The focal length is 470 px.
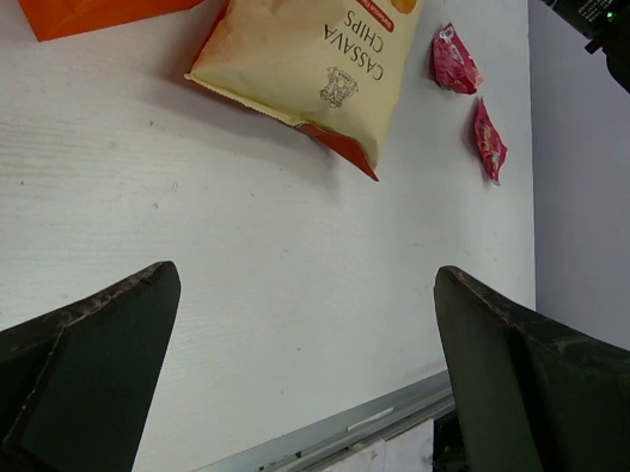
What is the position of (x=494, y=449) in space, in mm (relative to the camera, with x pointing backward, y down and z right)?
(-99, 45, 38)

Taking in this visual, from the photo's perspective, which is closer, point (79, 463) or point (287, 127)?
point (79, 463)

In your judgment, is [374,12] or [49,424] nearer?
[49,424]

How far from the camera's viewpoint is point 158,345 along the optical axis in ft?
0.44

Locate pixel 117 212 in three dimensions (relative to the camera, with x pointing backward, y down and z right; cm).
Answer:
(-30.1, -1.5, -12.6)

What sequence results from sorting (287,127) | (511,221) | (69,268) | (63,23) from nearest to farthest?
(63,23), (69,268), (287,127), (511,221)

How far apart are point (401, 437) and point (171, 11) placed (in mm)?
458

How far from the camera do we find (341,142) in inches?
14.94

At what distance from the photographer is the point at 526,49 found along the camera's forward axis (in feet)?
2.51

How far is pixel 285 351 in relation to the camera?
398 millimetres

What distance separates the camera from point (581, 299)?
30.73 inches

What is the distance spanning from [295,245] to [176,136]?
13.7 centimetres

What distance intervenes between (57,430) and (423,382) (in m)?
0.51

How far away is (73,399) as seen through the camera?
9.0 centimetres

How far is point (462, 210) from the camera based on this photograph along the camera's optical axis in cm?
60.6

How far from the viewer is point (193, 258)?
13.31 inches

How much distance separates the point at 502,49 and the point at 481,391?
0.72 meters

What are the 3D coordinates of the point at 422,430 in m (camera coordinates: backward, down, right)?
(-0.535, 0.221, 0.122)

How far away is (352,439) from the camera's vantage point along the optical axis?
462mm

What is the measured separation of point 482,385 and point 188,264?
0.862 ft

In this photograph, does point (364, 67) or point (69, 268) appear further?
point (364, 67)

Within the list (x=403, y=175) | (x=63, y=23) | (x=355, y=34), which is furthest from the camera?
(x=403, y=175)

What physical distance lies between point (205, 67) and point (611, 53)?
1.091 ft
